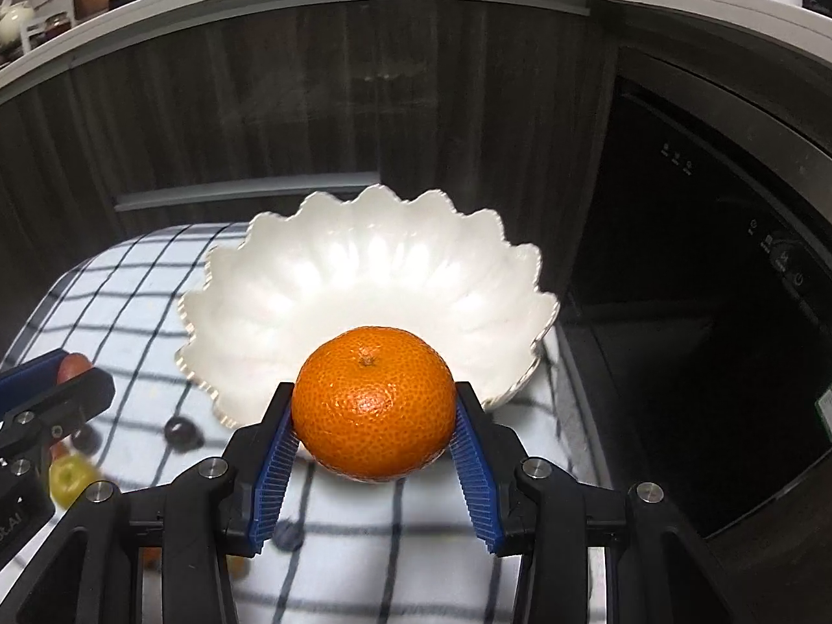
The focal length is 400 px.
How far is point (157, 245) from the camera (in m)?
0.474
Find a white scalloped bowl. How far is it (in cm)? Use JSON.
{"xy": [427, 269], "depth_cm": 38.6}
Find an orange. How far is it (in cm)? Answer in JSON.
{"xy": [373, 398], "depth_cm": 9.3}
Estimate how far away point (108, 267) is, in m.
0.445
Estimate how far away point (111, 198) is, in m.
0.735
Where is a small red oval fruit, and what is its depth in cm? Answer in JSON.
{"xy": [74, 363], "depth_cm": 13.9}
